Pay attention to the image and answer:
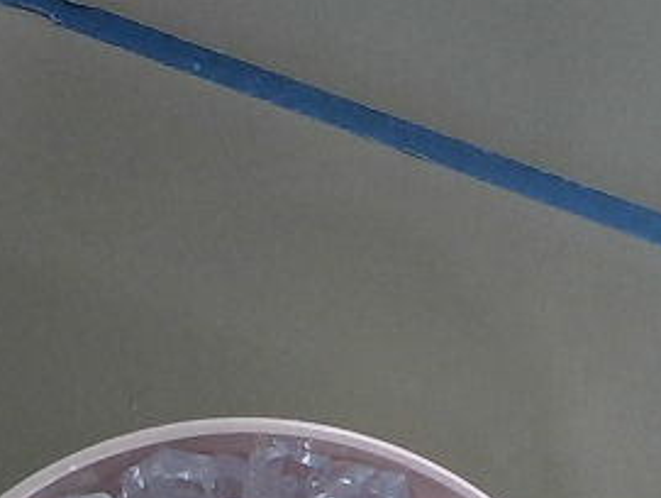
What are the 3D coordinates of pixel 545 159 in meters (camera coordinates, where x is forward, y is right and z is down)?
(0.380, 0.070, -0.030)

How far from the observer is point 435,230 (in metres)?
0.38

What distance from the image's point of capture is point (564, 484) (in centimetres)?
38.1

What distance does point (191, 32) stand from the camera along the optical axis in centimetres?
37.0

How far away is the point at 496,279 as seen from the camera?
379mm

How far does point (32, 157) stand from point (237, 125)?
69 mm

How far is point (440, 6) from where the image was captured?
1.235ft

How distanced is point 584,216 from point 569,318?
0.112ft

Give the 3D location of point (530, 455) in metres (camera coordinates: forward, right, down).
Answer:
(0.380, 0.065, 0.067)

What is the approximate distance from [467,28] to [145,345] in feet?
0.49

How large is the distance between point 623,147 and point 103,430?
19.5 cm

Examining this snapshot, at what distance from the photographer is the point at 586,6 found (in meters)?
0.38

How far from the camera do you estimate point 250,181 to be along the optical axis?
1.220 ft

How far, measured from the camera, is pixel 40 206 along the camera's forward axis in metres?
0.37

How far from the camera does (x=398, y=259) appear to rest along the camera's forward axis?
14.81 inches

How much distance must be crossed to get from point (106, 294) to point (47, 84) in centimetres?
7.2

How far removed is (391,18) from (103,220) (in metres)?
0.12

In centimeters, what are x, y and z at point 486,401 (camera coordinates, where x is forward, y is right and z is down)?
(37.9, 5.1, 5.0)
